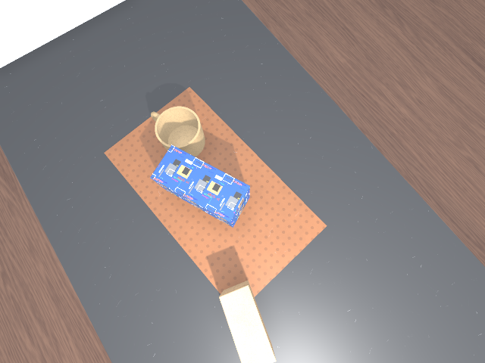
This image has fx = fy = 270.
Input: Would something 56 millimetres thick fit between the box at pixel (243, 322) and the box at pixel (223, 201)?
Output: yes
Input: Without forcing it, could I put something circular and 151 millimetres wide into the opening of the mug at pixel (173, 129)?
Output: no
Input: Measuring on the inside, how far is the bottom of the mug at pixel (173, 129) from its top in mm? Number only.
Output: 71
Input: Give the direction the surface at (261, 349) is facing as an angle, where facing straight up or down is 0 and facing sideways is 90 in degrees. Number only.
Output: 0
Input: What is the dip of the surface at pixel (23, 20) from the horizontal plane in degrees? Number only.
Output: 90
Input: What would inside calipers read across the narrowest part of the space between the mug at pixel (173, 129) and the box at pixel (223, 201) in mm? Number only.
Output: 5
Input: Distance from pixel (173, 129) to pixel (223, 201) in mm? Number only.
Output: 241
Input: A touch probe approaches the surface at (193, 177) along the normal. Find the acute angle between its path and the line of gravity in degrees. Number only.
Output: 0
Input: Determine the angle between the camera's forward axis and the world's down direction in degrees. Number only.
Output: 15
